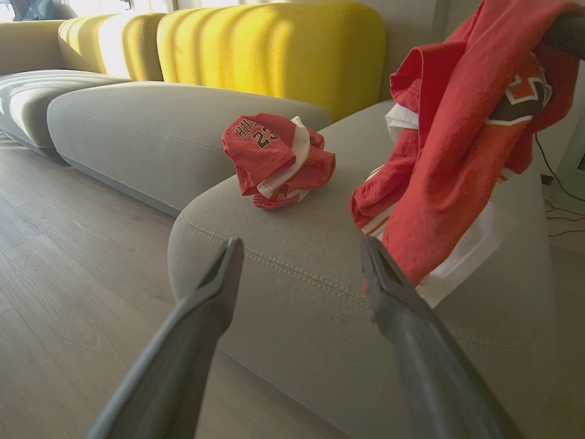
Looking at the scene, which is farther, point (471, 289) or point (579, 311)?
point (579, 311)

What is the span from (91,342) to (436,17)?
1555 mm

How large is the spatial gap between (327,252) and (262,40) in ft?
3.587

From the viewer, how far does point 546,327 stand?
31.0cm

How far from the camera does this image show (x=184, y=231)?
0.500 meters

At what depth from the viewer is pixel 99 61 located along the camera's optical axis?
1.941 metres

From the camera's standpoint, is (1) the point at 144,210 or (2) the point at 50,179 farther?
(2) the point at 50,179

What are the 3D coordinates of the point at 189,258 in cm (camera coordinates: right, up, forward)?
(-16.8, -6.4, 49.6)

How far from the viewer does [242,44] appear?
1.231 metres

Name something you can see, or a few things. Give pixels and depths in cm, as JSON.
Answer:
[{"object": "hanging jersey", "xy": [458, 140], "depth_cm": 19.3}]

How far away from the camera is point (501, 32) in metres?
0.182

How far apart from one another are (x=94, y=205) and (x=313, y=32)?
3.558 ft

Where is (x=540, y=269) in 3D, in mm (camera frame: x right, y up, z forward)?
(324, -66, 366)

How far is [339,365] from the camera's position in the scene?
1.274 ft

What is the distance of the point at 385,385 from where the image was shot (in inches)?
14.07

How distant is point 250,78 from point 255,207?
0.996 m

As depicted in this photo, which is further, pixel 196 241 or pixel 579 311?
pixel 579 311

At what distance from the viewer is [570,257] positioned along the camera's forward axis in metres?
0.908
